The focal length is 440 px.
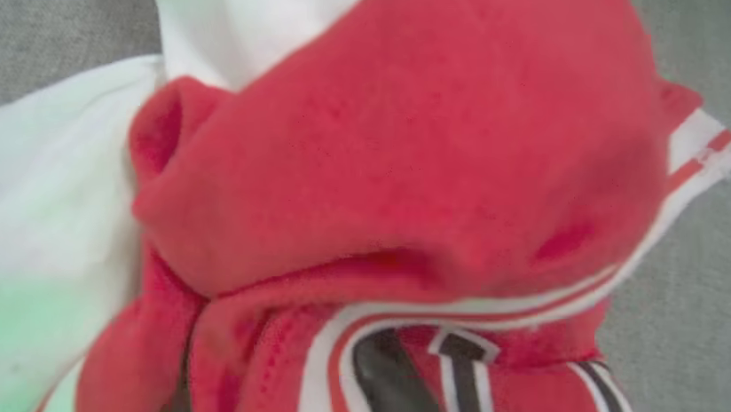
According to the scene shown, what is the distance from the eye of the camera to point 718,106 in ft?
0.507

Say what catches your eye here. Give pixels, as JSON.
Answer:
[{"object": "garment", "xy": [400, 143]}]

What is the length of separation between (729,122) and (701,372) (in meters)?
0.082

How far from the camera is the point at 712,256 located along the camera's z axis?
0.138 meters

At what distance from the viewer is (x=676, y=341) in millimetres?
127

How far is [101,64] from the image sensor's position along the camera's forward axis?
0.336 ft

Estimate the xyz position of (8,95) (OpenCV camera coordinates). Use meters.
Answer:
(-0.088, -0.028, 0.096)

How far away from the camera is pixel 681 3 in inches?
6.40

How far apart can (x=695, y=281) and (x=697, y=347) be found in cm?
1.8

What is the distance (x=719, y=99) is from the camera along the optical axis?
0.156m

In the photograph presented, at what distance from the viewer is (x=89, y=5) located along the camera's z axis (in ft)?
0.350

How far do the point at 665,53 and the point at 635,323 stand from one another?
0.296 feet

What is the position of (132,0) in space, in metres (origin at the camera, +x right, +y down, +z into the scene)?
(-0.062, -0.055, 0.110)

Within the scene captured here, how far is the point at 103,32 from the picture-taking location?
105 millimetres
